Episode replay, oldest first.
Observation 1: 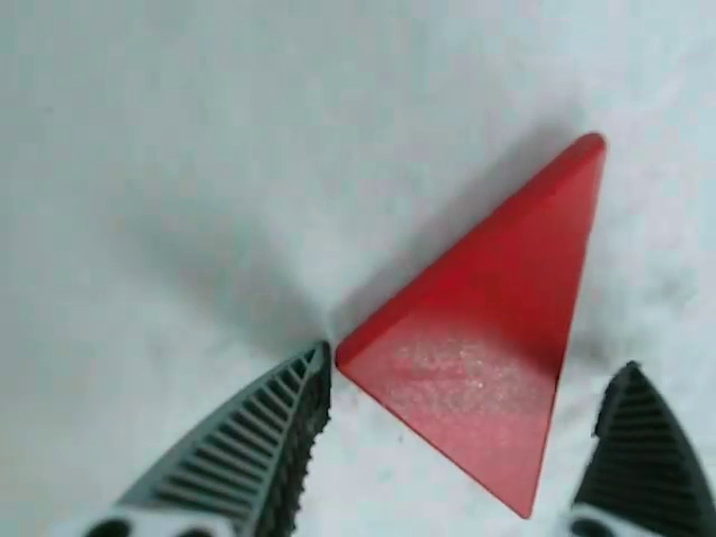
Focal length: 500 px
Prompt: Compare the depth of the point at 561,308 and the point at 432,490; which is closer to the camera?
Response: point at 561,308

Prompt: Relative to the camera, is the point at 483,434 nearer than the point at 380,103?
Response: no

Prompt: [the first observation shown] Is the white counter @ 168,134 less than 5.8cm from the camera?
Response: no

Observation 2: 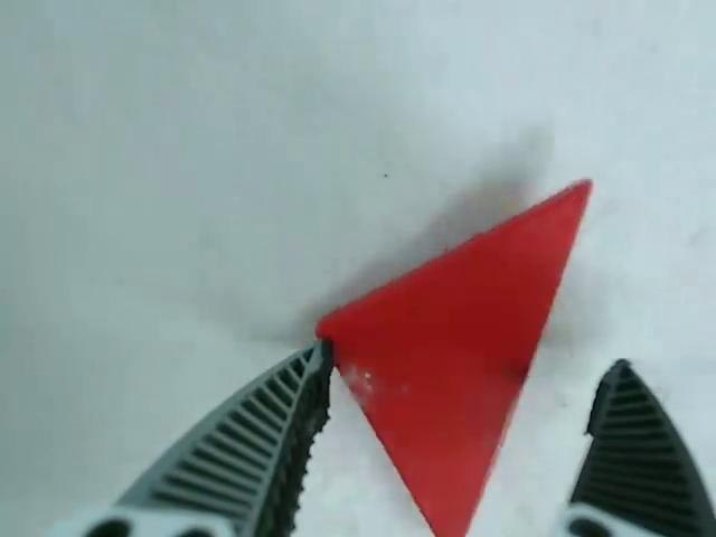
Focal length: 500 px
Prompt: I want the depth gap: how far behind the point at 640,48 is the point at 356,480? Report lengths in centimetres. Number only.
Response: 2.3

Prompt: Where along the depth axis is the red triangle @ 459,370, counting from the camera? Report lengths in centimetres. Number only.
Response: 11.4

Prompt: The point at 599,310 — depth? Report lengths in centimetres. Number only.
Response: 12.0

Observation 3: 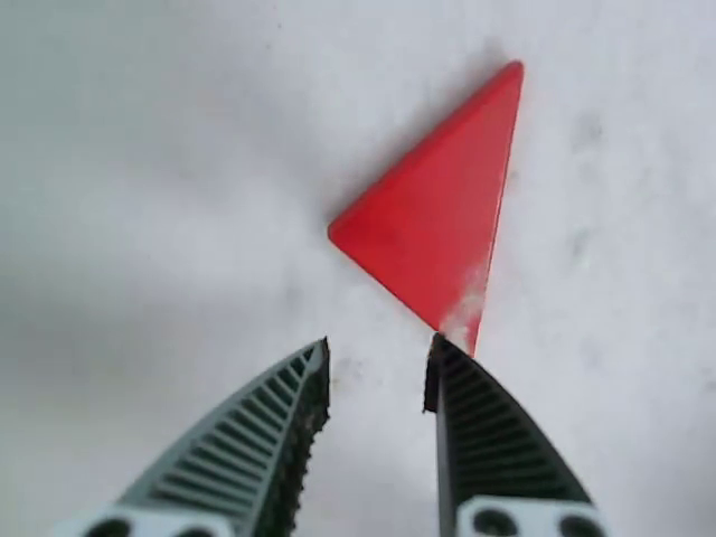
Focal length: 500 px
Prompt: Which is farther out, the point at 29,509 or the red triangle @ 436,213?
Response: point at 29,509

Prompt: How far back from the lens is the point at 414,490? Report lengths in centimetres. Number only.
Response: 22.0

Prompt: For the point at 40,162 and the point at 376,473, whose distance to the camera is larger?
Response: point at 376,473

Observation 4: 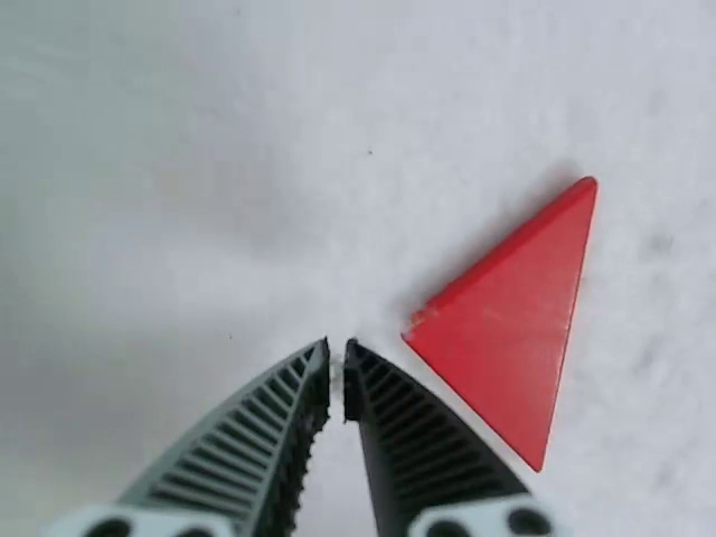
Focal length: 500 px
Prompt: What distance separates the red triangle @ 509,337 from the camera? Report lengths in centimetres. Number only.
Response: 15.2

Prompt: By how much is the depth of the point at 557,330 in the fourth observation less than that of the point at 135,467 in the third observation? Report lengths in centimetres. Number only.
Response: 5.3

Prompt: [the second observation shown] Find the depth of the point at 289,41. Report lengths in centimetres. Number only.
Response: 10.6

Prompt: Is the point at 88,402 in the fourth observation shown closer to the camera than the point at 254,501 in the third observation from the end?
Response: no

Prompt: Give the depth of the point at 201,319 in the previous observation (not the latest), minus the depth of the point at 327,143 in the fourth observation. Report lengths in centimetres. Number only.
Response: 3.0

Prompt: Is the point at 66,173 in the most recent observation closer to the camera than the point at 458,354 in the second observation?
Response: no

